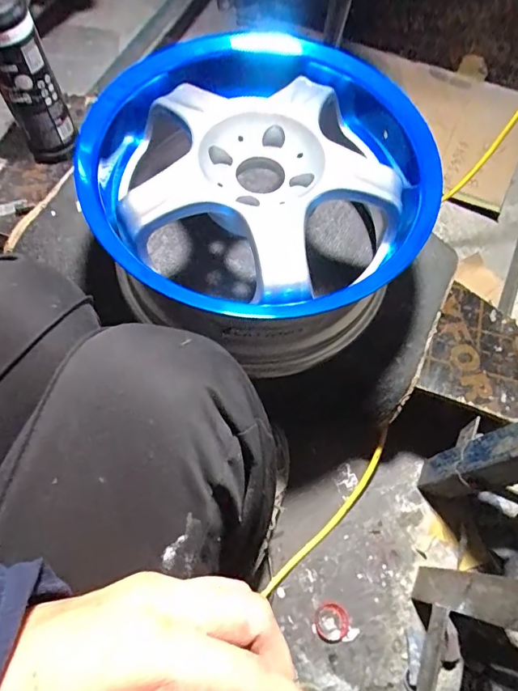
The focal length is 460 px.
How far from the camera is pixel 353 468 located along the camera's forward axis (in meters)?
0.753

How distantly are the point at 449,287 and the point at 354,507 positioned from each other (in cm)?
37.2

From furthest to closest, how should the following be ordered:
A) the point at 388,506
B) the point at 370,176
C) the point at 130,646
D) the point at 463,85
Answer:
the point at 463,85 > the point at 388,506 > the point at 370,176 > the point at 130,646

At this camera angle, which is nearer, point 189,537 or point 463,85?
point 189,537

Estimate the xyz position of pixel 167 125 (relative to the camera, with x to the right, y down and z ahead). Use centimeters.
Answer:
(-12.2, -29.4, 61.1)

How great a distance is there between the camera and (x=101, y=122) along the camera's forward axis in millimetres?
522

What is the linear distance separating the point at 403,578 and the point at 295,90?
2.302ft

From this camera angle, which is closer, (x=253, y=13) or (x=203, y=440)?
(x=203, y=440)

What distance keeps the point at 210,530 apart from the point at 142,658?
0.285ft

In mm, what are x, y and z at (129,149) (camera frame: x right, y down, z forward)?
(-168, -256, 596)

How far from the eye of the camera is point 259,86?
648 millimetres

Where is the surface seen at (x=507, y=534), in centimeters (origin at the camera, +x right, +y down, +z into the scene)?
(38.4, 29.3, 70.8)

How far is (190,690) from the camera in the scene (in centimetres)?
16.3

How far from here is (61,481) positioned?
0.227 meters

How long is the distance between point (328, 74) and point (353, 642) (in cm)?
78.7

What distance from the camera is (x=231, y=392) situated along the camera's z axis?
0.262 m

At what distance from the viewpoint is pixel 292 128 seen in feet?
1.764

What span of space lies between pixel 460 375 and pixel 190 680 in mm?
567

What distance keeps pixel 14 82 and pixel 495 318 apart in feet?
2.469

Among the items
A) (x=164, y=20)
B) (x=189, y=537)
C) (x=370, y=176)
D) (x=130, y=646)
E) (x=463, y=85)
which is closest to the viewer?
(x=130, y=646)

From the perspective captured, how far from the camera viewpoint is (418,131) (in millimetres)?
552

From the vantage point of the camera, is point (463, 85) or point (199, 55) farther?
point (463, 85)

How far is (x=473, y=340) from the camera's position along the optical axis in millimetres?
657
